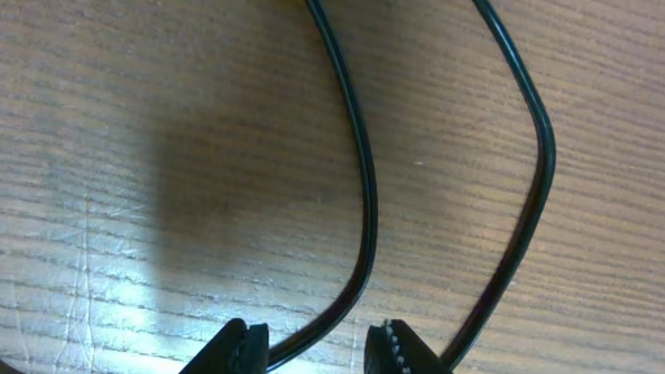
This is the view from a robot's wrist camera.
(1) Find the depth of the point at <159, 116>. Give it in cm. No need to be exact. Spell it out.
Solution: Twelve centimetres
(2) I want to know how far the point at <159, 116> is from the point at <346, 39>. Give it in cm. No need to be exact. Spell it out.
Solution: Six centimetres
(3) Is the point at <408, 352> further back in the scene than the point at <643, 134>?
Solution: No
